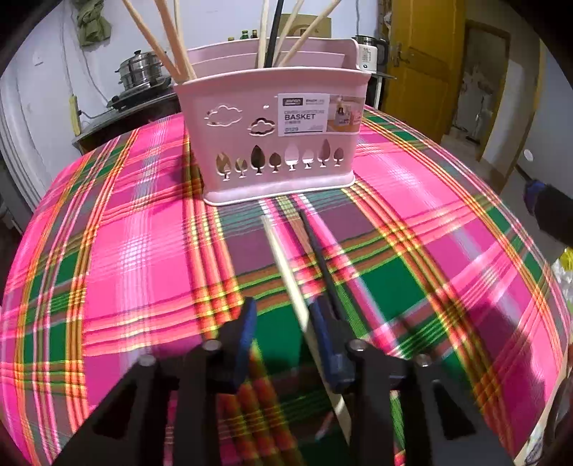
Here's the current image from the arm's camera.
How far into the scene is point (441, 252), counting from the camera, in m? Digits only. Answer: 0.145
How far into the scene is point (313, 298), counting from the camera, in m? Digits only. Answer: 0.129
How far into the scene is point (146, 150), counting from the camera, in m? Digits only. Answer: 0.279
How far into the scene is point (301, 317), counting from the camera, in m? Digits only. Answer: 0.121
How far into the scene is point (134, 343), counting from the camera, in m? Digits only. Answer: 0.107
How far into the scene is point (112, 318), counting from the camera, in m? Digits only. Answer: 0.116
